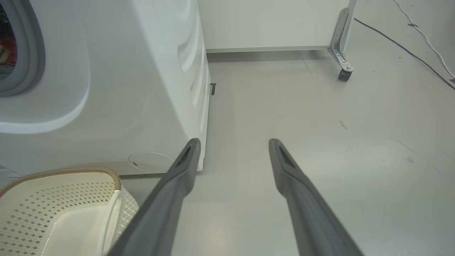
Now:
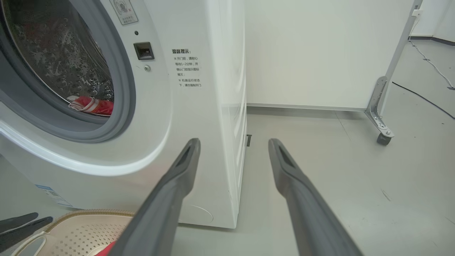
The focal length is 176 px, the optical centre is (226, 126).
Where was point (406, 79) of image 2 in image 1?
[370, 17]
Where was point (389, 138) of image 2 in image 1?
[350, 73]
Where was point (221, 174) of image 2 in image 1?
[168, 111]
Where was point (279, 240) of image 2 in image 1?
[245, 175]
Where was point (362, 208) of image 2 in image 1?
[320, 138]
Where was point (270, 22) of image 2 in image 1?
out of view
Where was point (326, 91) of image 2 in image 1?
[290, 29]
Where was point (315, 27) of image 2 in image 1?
out of view
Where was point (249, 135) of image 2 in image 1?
[213, 84]
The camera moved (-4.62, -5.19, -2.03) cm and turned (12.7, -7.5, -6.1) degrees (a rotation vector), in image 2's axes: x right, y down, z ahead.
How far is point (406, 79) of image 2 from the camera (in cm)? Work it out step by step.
In image 1: (370, 17)
Lens distortion: too large to triangulate
Estimated depth ≈ 115.6 cm
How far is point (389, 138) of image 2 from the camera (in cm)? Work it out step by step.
In image 1: (350, 73)
Lens distortion: too large to triangulate
Estimated depth ≈ 65.5 cm
